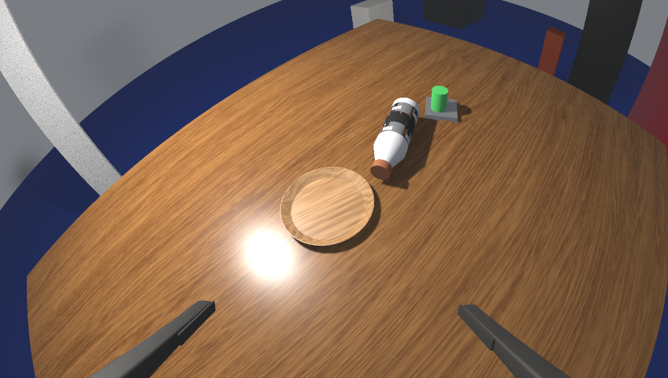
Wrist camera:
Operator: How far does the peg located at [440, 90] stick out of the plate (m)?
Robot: 0.041 m
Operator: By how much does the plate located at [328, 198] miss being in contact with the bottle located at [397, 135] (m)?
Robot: 0.012 m
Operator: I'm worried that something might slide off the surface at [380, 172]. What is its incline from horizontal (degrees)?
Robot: 90°
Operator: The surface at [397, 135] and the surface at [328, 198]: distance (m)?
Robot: 0.141 m
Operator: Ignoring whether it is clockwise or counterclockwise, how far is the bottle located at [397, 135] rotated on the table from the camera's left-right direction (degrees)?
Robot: 66°
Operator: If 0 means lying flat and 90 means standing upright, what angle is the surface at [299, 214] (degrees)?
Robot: 0°
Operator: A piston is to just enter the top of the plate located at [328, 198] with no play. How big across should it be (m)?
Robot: 0.136 m
